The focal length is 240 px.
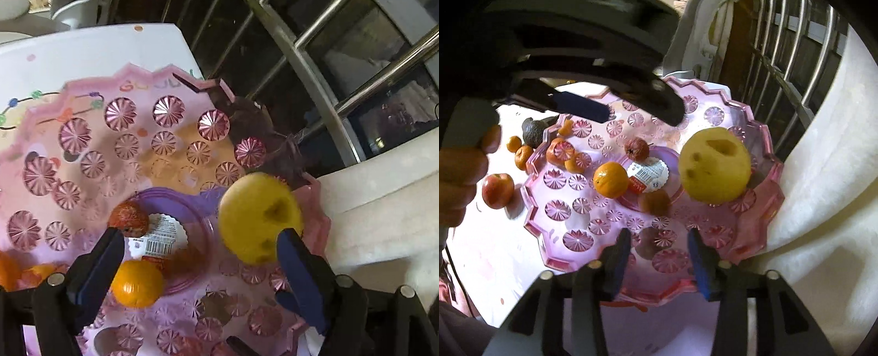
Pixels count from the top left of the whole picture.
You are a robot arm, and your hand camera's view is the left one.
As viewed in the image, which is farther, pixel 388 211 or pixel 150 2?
pixel 150 2

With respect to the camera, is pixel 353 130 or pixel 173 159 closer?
pixel 173 159

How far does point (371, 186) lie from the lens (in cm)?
15.8

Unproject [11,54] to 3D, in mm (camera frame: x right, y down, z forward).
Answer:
(-262, -159, 190)

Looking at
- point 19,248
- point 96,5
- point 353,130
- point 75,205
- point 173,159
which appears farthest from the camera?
point 96,5

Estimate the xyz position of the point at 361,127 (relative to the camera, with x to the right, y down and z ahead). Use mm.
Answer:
(201, -68, 294)

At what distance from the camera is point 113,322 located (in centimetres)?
15.5

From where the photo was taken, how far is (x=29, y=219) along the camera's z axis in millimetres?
131

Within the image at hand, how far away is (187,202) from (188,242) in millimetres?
39

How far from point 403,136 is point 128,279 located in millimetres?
341

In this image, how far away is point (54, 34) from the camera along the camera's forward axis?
8.84 inches

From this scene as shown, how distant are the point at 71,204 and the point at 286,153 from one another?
7.68 inches

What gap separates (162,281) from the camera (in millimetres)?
172

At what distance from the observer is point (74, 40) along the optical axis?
9.25 inches

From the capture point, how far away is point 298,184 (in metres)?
0.222

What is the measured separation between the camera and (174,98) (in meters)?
0.202

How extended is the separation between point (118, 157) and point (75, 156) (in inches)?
1.59
